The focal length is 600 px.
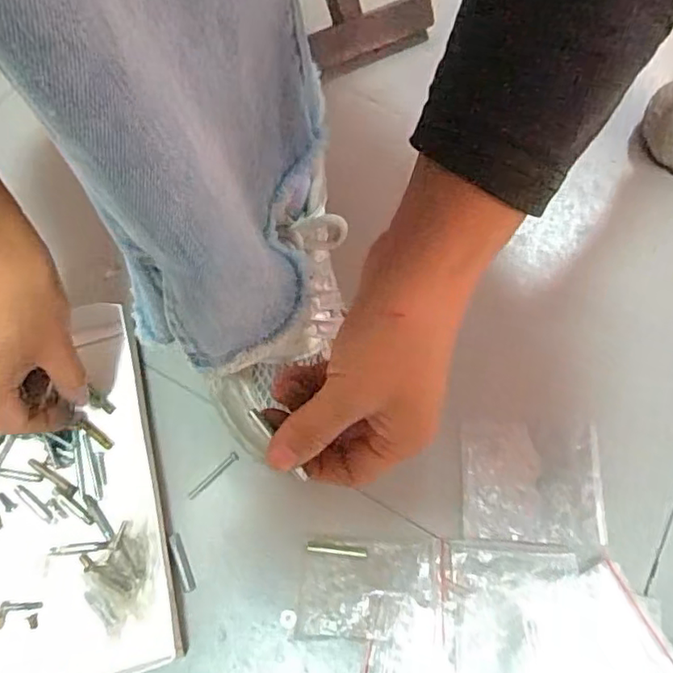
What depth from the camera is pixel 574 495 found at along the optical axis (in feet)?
1.167

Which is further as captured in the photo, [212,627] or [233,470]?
[233,470]

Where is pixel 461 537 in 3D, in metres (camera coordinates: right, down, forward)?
(0.074, 0.118, 0.353)

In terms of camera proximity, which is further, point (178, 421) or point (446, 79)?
point (178, 421)

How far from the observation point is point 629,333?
40.8cm

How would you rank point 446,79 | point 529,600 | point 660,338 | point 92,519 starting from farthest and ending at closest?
point 660,338, point 92,519, point 529,600, point 446,79

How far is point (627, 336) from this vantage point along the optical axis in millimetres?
406

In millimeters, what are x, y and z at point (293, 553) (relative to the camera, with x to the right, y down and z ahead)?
(-26, 128, 355)

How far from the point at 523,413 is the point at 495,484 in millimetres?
50

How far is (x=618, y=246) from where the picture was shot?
0.433 meters

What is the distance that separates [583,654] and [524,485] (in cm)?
9.2

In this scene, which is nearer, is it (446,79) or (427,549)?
(446,79)

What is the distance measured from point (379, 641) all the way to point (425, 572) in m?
0.045

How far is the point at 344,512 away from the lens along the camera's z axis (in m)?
0.362

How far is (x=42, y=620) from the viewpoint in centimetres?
34.0

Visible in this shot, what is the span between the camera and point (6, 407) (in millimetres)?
322

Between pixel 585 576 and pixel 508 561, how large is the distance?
4.1 centimetres

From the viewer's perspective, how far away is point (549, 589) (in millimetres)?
329

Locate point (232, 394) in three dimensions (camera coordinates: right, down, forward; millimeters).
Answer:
(-62, 34, 359)

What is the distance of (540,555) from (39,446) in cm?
30.9

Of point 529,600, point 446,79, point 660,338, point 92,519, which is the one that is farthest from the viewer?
point 660,338

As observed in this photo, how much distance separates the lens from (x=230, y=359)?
22.1cm

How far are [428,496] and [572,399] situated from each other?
0.112 metres
